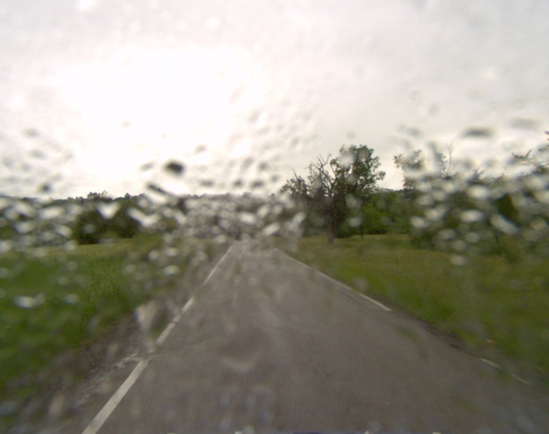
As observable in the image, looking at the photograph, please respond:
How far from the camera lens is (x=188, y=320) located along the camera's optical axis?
7.61m

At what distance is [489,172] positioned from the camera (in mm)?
30512

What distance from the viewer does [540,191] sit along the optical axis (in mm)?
28898

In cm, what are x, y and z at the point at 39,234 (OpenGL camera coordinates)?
(-4585, -340, -7094)

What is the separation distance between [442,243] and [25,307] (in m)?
27.1

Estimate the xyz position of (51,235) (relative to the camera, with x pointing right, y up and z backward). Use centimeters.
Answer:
(-4274, -353, -6995)

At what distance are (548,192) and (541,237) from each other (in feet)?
10.4

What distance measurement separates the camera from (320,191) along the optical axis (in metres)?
38.8

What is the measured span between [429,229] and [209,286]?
2079 cm

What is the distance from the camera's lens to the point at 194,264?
731 inches

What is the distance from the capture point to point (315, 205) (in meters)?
37.8

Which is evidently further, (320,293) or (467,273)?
(467,273)

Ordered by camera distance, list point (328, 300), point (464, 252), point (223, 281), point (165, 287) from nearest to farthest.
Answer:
point (328, 300)
point (165, 287)
point (223, 281)
point (464, 252)

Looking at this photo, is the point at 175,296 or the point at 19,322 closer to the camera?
the point at 19,322

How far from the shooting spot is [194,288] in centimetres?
1240

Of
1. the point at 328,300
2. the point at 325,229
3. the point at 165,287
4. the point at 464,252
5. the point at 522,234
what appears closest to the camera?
the point at 328,300

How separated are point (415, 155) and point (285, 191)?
1286cm

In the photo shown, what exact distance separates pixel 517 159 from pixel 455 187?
5.23m

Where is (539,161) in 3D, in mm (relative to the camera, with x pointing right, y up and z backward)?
(19013, 3907, -30163)

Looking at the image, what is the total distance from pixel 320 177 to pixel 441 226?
13.1 meters

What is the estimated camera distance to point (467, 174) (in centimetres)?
2895

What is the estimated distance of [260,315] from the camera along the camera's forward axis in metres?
8.75

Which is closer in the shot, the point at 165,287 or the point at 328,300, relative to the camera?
the point at 328,300
